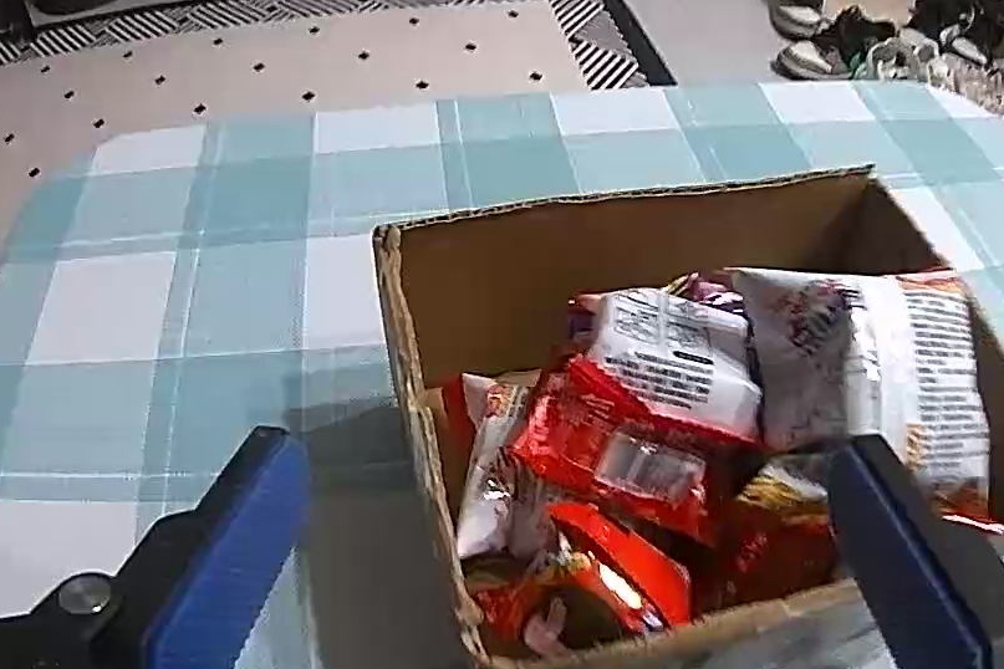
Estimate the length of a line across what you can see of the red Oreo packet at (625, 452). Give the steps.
Physical span: about 6.3 cm
Edges: (533, 401), (711, 500)
Span in the image = sqrt((711 - 533)^2 + (500 - 401)^2) = 204 px
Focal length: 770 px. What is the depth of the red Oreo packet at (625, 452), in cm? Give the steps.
Distance = focal length * physical span / span in the image = 770 * 6.3 / 204 = 23.8 cm
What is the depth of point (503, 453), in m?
0.240
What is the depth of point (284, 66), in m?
1.296
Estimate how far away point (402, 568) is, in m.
0.267
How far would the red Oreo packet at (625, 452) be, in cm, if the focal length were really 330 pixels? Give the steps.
Distance = focal length * physical span / span in the image = 330 * 6.3 / 204 = 10.2 cm
